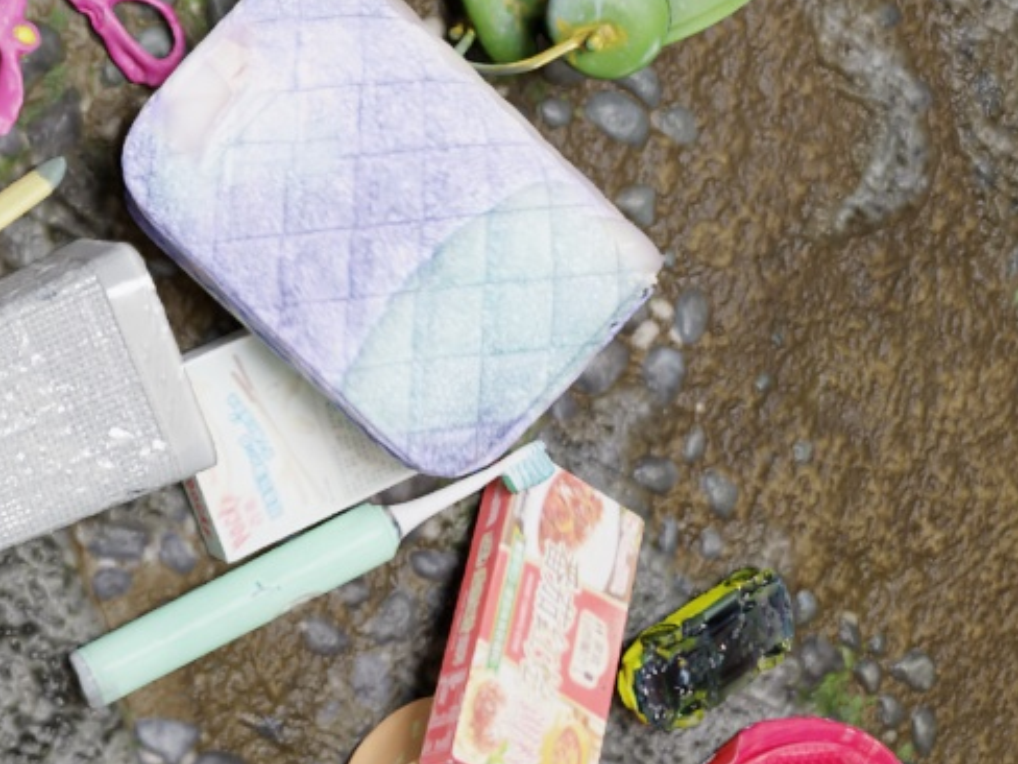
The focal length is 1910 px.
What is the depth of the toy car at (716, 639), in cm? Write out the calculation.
Edge pixels: (626, 709), (786, 589)
Physical span across the line of sight ≈ 9.4 cm
Span in pixels = √((786 - 626)² + (709 - 589)²) = 200 px
Depth = focal length · physical span / span in pixels = 1910 · 9.4 / 200 = 89.8 cm
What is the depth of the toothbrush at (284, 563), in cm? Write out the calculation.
Edge pixels: (78, 683), (544, 443)
Physical span across the line of sight ≈ 21.9 cm
Span in pixels = √((544 - 78)² + (683 - 443)²) = 524 px
Depth = focal length · physical span / span in pixels = 1910 · 21.9 / 524 = 79.8 cm
